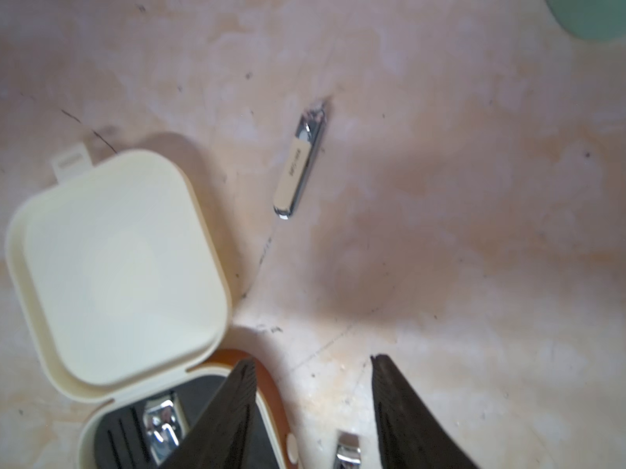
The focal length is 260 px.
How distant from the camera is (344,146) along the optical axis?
0.150 m

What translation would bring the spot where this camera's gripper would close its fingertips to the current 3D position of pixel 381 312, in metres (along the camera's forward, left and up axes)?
(0.051, -0.038, 0.009)

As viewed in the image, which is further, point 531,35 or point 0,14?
point 0,14

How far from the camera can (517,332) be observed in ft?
0.464

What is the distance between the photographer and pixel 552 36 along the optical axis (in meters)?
0.144

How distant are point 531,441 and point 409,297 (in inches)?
3.60

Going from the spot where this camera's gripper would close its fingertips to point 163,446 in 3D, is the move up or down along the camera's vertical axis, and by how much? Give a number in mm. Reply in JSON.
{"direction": "down", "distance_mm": 52}

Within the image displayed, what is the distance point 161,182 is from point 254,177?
0.056 m

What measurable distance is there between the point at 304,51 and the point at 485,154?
116 mm

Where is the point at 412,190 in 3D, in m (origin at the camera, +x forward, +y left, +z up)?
(0.147, -0.055, 0.023)

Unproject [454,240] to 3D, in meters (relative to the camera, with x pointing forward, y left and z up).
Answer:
(0.145, -0.077, -0.003)

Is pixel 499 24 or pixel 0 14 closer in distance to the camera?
pixel 499 24

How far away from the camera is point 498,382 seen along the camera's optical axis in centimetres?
14.2

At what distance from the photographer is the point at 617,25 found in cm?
13.6

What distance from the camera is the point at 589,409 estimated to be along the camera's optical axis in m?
0.138

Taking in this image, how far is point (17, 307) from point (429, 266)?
244 mm

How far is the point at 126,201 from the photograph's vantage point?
15.5cm

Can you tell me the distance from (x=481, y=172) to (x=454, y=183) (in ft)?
0.050

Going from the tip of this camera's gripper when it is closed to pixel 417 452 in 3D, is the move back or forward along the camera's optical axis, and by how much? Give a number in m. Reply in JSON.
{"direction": "back", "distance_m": 0.036}

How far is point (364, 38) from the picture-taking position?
0.496 ft

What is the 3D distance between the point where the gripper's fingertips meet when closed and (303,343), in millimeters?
53

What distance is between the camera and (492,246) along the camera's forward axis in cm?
14.4

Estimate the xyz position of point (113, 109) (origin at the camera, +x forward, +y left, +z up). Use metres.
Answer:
(0.159, 0.124, 0.072)

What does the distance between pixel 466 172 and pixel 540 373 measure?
0.105 meters
